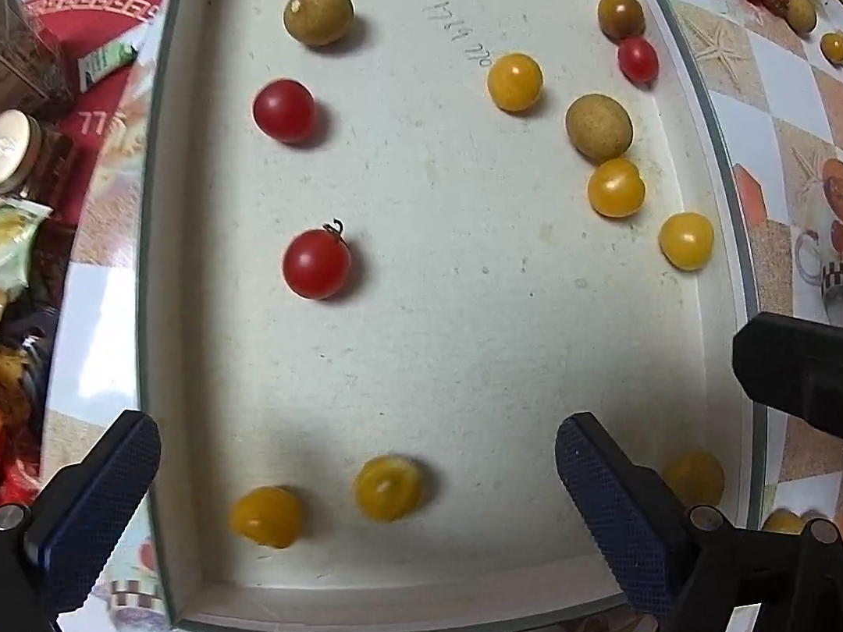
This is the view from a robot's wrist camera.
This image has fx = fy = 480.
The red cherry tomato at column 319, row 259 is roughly 2 cm across.
